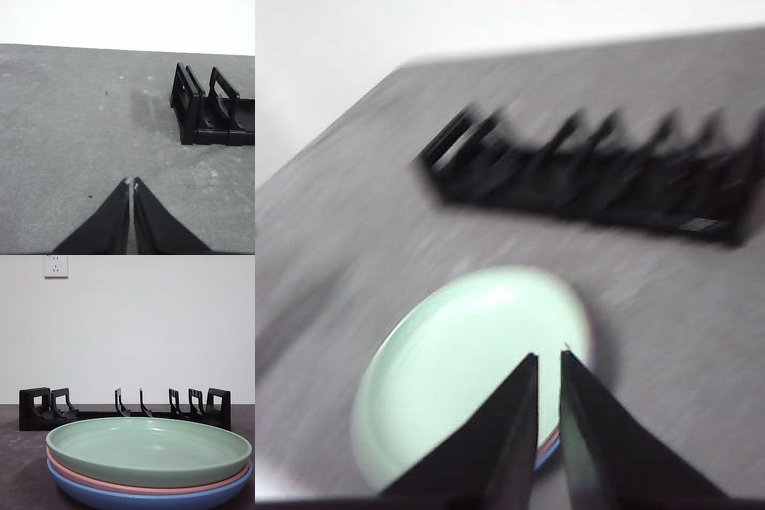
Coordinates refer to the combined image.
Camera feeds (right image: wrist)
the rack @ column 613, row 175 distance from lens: 54.4 centimeters
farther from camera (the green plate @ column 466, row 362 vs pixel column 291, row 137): pixel column 291, row 137
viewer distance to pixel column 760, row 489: 30.4 centimeters
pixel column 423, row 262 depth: 60.1 centimeters
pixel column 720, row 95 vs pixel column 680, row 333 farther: pixel column 720, row 95
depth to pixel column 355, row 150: 90.8 centimeters
